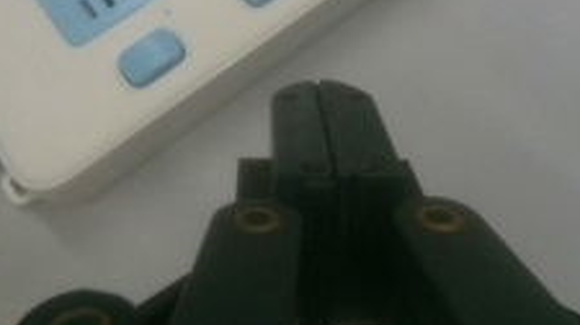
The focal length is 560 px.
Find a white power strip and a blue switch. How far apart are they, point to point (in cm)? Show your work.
White power strip: pixel (140, 16), depth ≈ 16.7 cm
Blue switch: pixel (153, 58), depth ≈ 16.0 cm
Gap in the image plane ≈ 1.4 cm
Depth gap = 16.7 − 16.0 = 0.7 cm
Total distance = √(gap in the image plane² + depth gap²) = √(1.4² + 0.7²) = 1.6 cm
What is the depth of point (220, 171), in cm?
18.1
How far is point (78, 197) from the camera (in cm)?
16.6
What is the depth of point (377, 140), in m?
0.090
